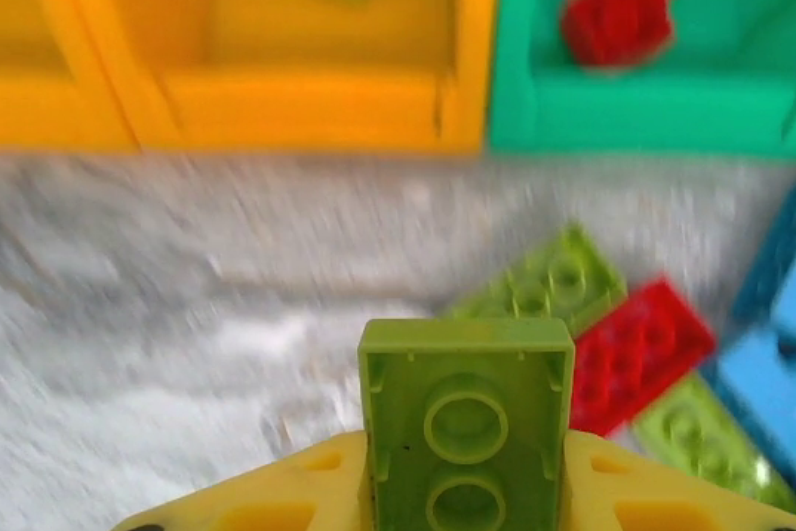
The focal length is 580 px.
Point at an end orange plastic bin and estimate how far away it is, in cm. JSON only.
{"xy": [227, 54], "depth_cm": 23.3}
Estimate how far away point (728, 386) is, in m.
0.200
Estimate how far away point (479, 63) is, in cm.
18.2
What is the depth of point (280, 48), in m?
0.235
